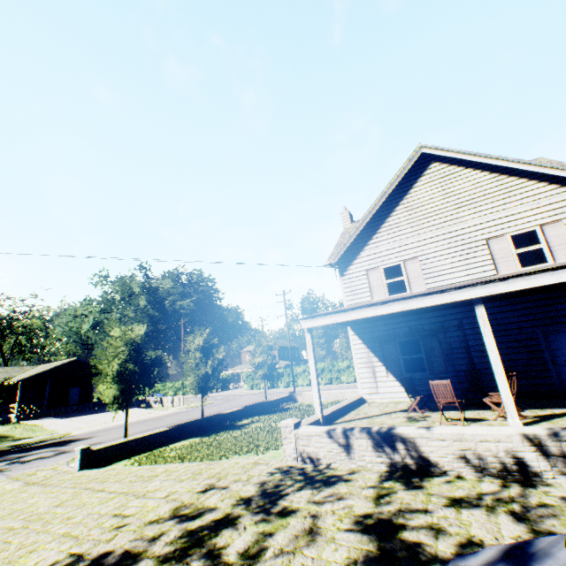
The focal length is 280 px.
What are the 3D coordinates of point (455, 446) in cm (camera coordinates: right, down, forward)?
(350, 332, 575)

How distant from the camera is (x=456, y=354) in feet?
37.7

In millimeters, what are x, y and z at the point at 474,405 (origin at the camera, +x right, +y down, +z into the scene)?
(6242, 3993, 9227)

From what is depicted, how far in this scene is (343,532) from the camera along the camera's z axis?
4.17 m

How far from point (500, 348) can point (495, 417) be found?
4579mm

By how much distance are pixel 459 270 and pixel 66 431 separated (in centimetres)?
3221

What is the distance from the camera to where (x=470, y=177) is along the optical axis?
12.5 meters

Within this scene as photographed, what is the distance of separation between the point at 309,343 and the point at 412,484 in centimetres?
482

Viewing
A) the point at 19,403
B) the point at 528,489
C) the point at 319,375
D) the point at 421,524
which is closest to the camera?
the point at 421,524

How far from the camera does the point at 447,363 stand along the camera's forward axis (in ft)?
38.1

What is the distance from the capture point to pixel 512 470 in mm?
5250

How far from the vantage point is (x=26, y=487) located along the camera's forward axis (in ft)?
35.6

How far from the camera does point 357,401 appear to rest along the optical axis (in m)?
12.4

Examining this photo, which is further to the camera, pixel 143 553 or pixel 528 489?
pixel 528 489

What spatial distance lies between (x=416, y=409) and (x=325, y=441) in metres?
3.97

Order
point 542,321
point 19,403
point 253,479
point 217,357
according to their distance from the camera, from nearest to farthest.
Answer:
point 253,479
point 542,321
point 217,357
point 19,403

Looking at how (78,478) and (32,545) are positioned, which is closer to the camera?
(32,545)

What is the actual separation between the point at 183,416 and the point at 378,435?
24302 millimetres

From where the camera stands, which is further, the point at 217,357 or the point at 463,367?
the point at 217,357

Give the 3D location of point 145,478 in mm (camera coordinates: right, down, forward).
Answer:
(-4111, 5830, 8461)

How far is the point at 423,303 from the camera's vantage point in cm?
791

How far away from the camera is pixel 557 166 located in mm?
10578

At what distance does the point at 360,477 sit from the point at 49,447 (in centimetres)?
2239
